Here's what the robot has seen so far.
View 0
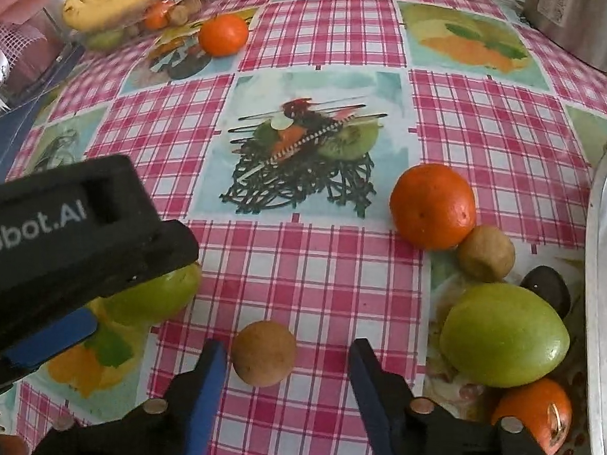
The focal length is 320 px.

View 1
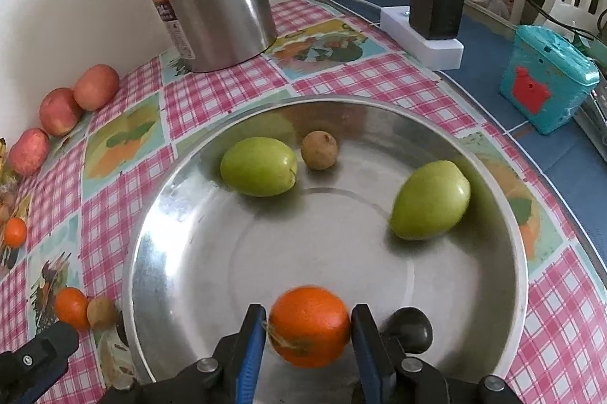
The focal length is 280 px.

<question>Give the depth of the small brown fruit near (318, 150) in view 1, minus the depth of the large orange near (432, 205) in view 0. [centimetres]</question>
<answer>6.7cm.</answer>
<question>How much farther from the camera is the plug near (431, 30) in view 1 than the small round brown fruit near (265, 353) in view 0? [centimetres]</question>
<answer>8.0cm.</answer>
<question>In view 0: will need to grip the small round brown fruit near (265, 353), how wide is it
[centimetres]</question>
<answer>2.6cm.</answer>
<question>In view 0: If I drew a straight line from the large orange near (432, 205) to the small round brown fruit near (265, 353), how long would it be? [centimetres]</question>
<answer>8.3cm.</answer>
